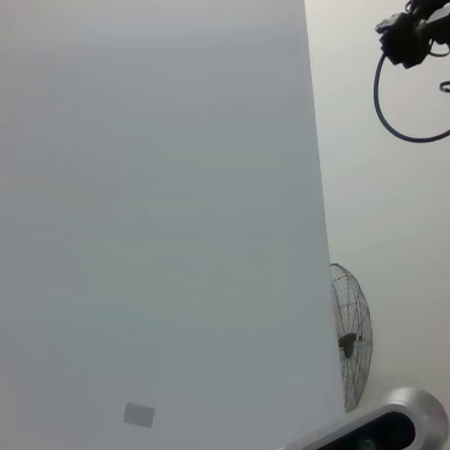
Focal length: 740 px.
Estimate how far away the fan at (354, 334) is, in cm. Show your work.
Actual size ≈ 45.0 cm
Edge pixels: (347, 270), (361, 395)
Apparent size = √((361 - 347)² + (395 - 270)²) = 126 px
Distance from the camera = focal length · actual size / apparent size = 740 · 45.0 / 126 = 264.3 cm
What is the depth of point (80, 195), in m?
0.826
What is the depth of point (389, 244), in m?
2.663
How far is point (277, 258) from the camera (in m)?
0.764
